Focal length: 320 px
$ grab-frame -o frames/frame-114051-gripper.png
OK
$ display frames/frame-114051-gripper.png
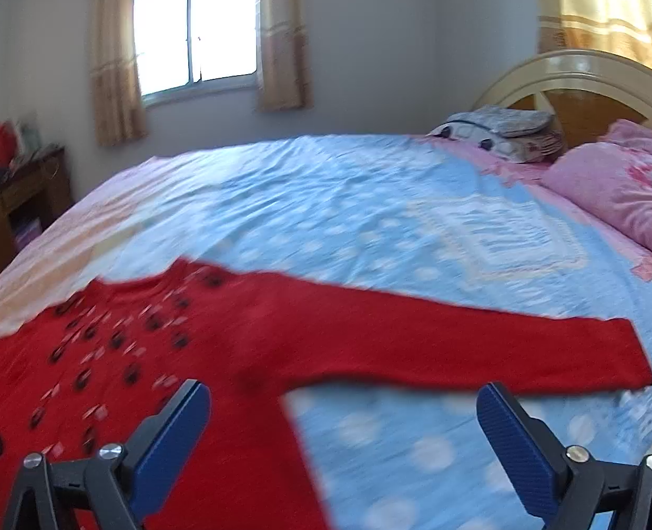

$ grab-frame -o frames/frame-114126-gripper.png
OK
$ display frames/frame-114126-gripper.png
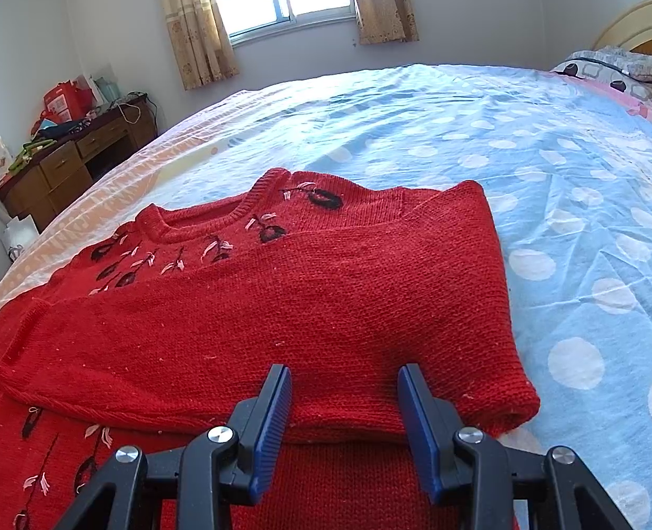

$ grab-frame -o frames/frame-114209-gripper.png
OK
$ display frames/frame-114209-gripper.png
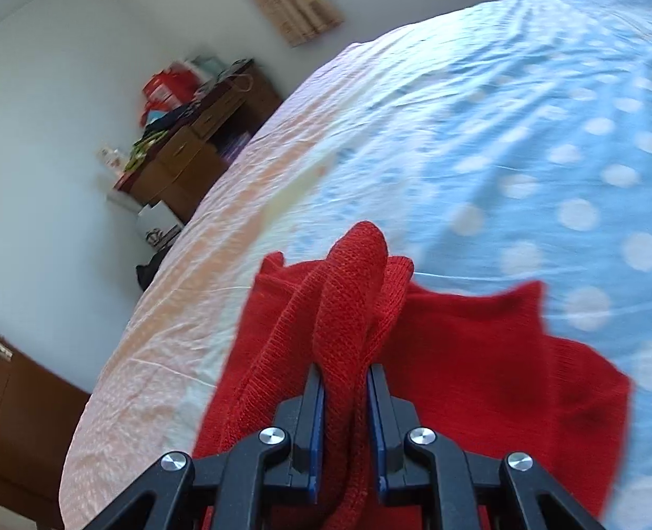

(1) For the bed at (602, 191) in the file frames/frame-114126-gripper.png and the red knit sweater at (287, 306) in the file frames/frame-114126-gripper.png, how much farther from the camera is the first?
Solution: Approx. 0.052 meters
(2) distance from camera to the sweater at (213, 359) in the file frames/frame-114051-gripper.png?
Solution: Approx. 0.279 meters
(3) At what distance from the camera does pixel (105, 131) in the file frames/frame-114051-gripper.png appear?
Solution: Approx. 1.759 meters
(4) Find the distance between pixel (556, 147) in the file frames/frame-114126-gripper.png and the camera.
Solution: Approx. 0.276 meters
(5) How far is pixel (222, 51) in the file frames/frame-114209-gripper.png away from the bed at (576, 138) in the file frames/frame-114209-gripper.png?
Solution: Approx. 2.588 meters
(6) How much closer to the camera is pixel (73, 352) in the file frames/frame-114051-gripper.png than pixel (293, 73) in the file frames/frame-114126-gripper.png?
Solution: 1.596 meters
